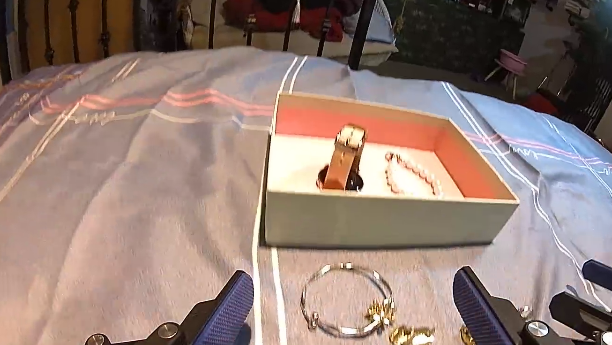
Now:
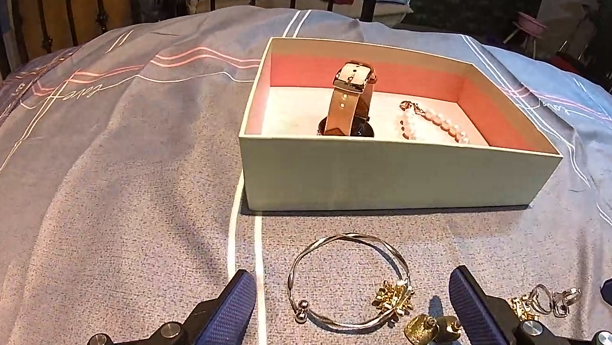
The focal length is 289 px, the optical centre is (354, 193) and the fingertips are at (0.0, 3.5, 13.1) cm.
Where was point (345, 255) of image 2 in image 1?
[343, 280]
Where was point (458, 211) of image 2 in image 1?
[431, 248]
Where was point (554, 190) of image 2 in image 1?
[516, 229]
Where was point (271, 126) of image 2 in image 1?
[281, 175]
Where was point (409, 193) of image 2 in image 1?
[392, 234]
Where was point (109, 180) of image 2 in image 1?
[138, 210]
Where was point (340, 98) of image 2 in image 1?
[339, 156]
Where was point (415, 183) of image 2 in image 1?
[397, 227]
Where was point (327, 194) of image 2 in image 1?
[330, 234]
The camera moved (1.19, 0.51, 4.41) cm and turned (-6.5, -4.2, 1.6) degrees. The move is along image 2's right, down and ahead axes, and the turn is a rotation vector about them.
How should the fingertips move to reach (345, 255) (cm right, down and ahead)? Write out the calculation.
Match in image 1: (343, 280)
Lens distortion: small
Corrected for the turn = (343, 280) rotated by (6.5, 4.2, -1.6) degrees = (366, 245)
Shift in x = 366 - 345 = 21 px
Pixels from centre = 366 - 354 = 12 px
Depth = (focal length × move right - pixels from centre × move ahead) / shift = (289 × 1.19 - 12 × 4.41) / 21 = (343.91 - 52.92) / 21 = 290.99 / 21 = 13.9 cm
Right of the camera = (x - centre x) × depth / focal length = (345 - 354) × 13.9 / 289 = -0.4 cm
Down from the camera = (y - centre y) × depth / focal length = (255 - 193) × 13.9 / 289 = 3.0 cm
From the fingertips = (right, down, depth) - fingertips = (-0.4, 3.0, 13.9) - (0.0, 3.5, 13.1) = (-0.4, -0.5, 0.8) cm
Is that point where the fingertips would close? maybe
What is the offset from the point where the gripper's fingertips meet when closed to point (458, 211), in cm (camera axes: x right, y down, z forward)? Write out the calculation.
Match in image 1: (431, 248)
Lens distortion: small
Corrected for the turn = (431, 248) rotated by (6.5, 4.2, -1.6) degrees = (454, 213)
Shift in x = 454 - 458 = -4 px, too small to triangulate
Estimated depth ≈ 17.4 cm
Right of the camera ≈ 6.6 cm
Down from the camera ≈ 1.2 cm
From the fingertips = (right, down, depth) - fingertips = (6.6, 1.2, 17.4) - (0.0, 3.5, 13.1) = (6.6, -2.3, 4.3) cm
Is that point where the fingertips would close? no
